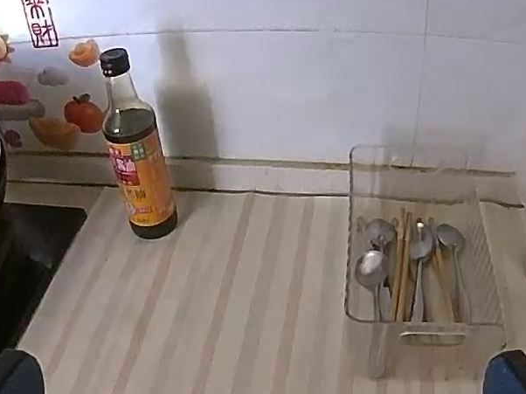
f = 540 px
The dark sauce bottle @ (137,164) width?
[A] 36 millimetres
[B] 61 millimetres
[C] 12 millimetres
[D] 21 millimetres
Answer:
[B]
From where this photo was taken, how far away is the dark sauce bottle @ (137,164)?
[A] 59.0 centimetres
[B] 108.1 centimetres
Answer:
[A]
